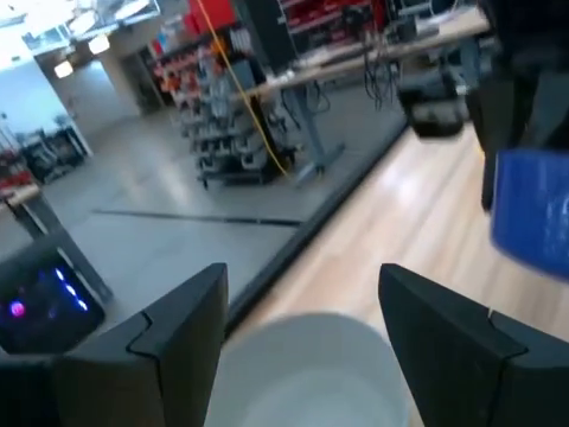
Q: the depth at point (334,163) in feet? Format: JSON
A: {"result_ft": 10.2}
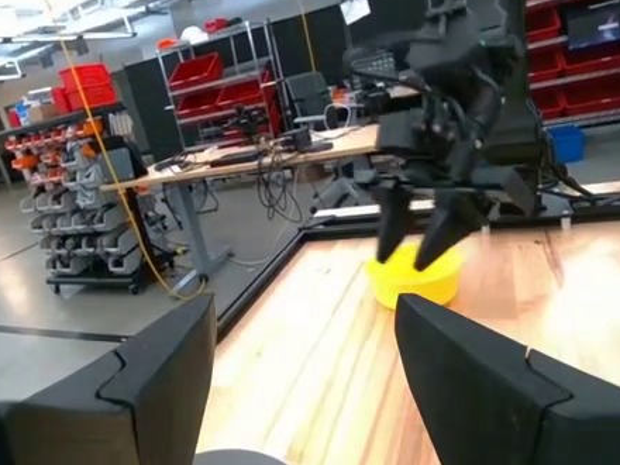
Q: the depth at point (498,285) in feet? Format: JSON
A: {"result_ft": 1.9}
